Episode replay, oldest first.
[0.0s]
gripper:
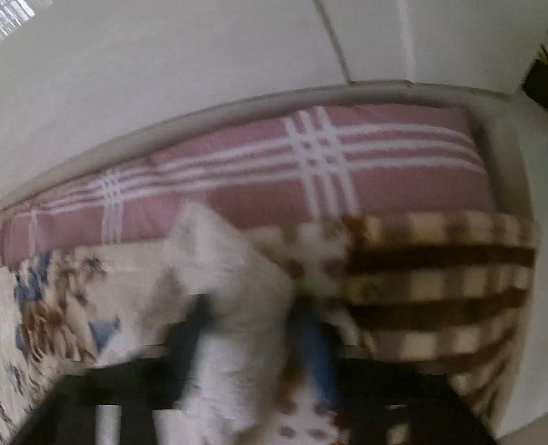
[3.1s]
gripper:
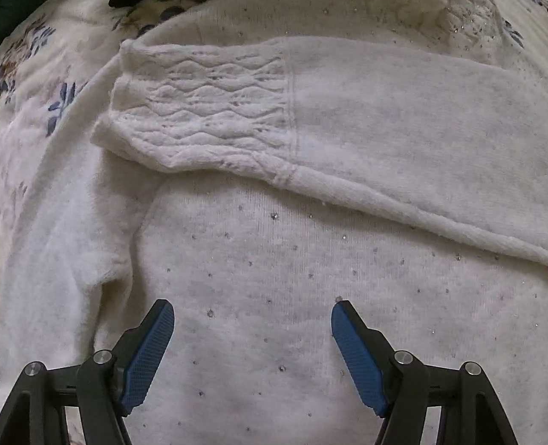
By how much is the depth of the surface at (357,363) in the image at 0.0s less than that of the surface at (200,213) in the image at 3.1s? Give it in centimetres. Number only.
6
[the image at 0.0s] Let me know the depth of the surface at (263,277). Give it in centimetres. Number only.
10
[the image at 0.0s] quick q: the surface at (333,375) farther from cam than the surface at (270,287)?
no
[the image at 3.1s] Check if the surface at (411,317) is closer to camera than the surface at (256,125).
yes
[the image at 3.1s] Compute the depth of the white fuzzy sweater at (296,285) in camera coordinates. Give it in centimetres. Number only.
12
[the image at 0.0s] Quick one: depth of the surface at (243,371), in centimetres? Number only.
9
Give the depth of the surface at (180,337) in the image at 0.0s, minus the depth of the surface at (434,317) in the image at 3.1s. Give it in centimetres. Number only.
-3
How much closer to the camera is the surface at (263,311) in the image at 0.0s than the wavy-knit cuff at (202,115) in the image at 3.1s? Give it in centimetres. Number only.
3
